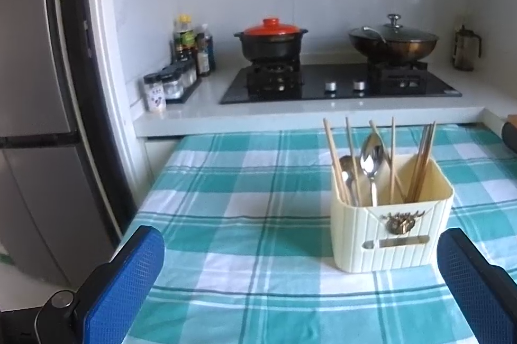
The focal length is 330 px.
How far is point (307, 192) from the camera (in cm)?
62.5
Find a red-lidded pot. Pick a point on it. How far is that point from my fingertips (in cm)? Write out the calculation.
Where the fingertips would meet: at (297, 221), depth ≈ 13.1 cm
Red-lidded pot: at (270, 40), depth ≈ 99.7 cm
Forward = object depth − fingertip depth = 99.7 − 13.1 = 86.6 cm
Right of the fingertips ≈ -8.9 cm
Down from the fingertips ≈ -33.7 cm
Straight-line distance = √(forward² + right² + down²) = √(86.6² + (-8.9)² + (-33.7)²) = 93.4 cm
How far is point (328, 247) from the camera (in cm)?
48.7
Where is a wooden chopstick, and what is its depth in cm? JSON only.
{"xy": [334, 157], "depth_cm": 47.7}
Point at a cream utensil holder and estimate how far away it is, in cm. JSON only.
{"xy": [384, 236], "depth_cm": 40.3}
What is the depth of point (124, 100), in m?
0.80
